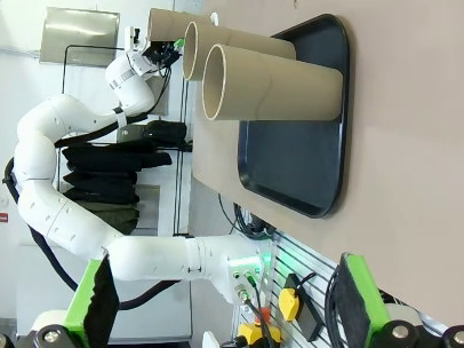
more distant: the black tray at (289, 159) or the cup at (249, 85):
black tray
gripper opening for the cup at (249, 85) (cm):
7.1
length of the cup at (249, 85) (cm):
17.0
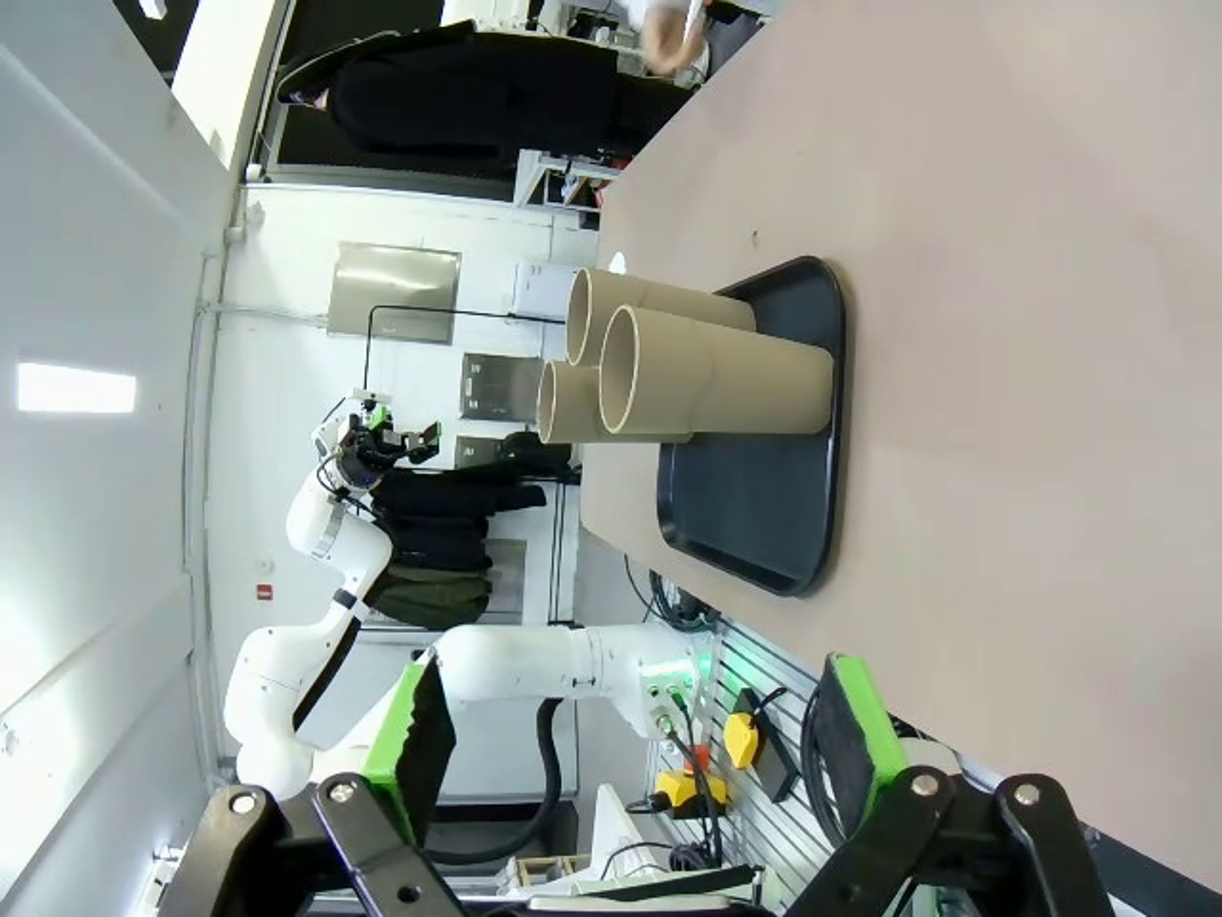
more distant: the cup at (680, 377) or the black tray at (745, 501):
black tray
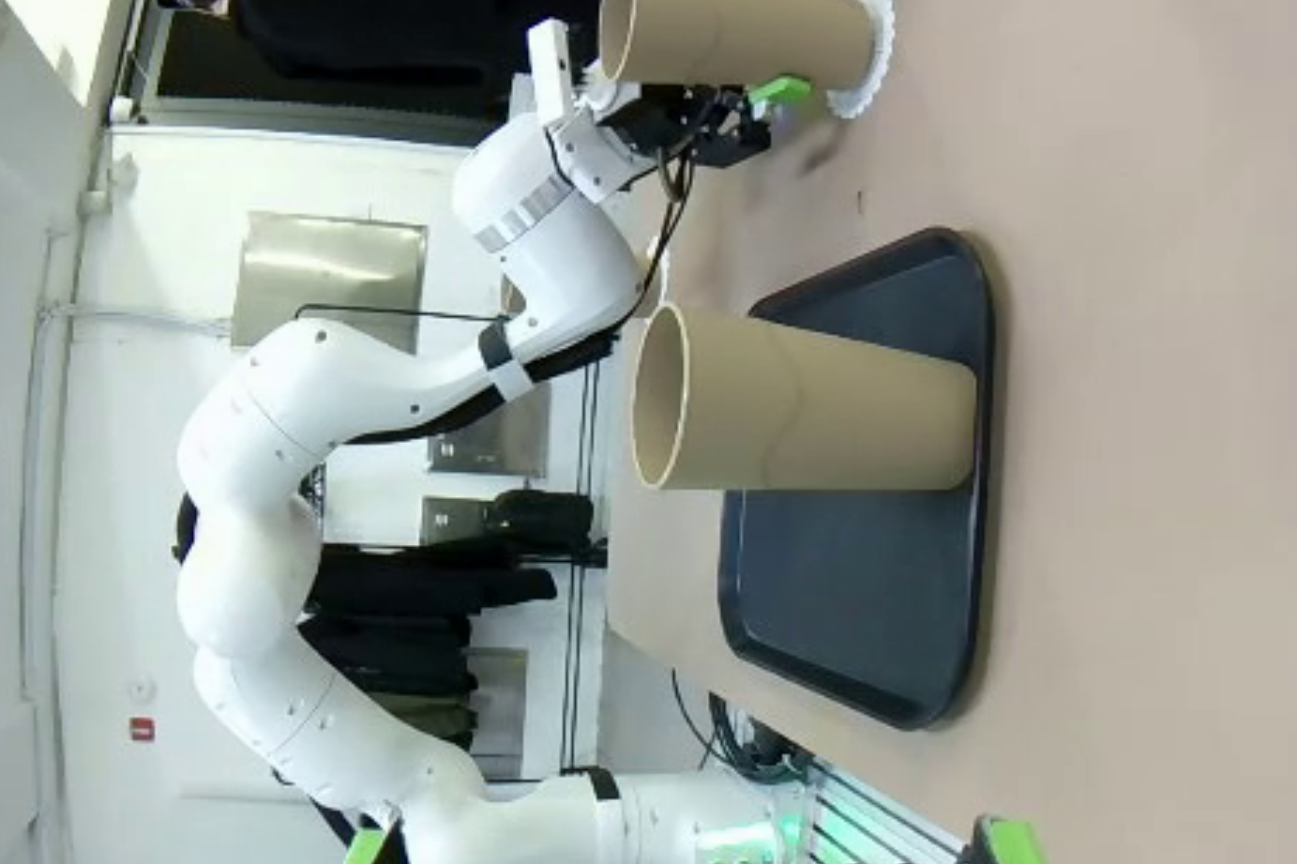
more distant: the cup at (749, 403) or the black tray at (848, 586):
black tray
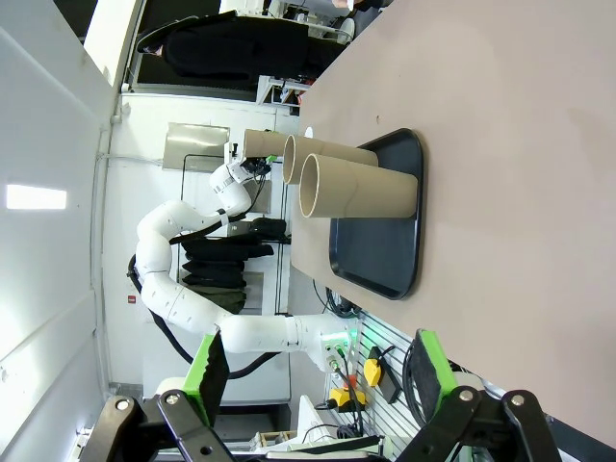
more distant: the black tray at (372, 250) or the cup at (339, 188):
black tray
